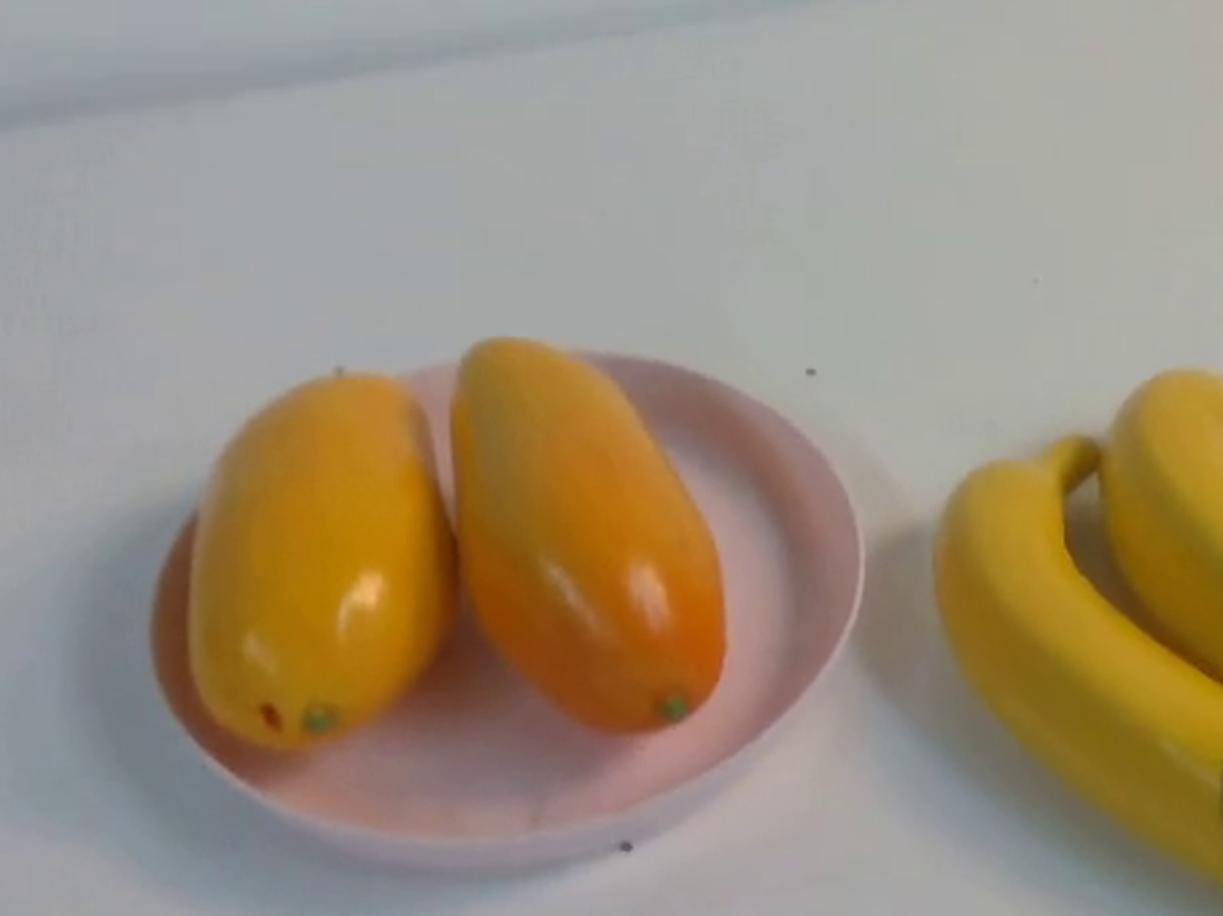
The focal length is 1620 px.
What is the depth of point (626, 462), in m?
0.390
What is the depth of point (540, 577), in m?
0.371
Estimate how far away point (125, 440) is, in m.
0.505
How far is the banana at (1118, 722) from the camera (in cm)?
40.3
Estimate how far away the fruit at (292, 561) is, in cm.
37.2
